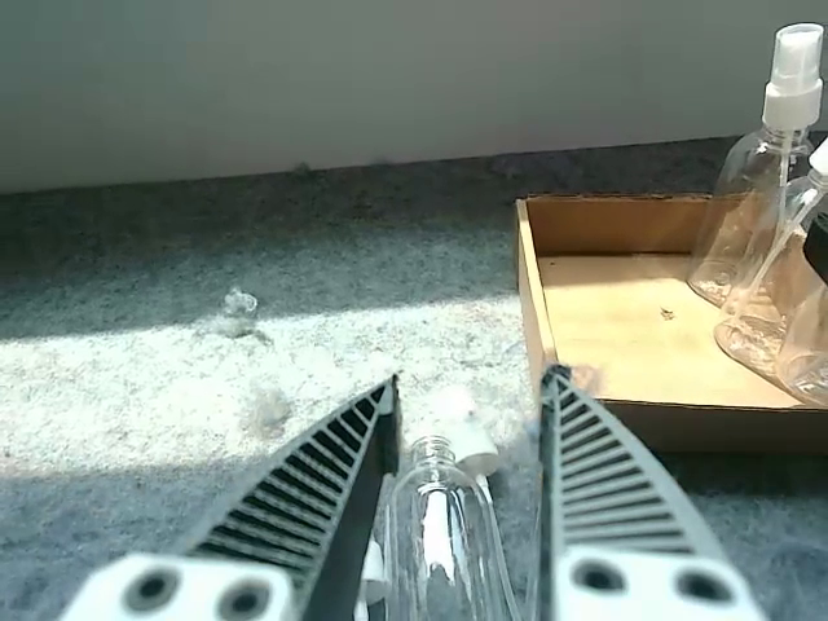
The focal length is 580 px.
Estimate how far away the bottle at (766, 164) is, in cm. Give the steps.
Real size ≈ 3.7 cm
Endpoints: (730, 150), (796, 176)
Size in pixels = √((796 − 730)² + (176 − 150)²) = 71 px
Depth = focal length × real size ÷ size in pixels = 580 × 3.7 ÷ 71 = 30.2 cm
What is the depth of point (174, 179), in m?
0.46
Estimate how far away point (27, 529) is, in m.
0.25
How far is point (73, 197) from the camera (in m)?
0.44
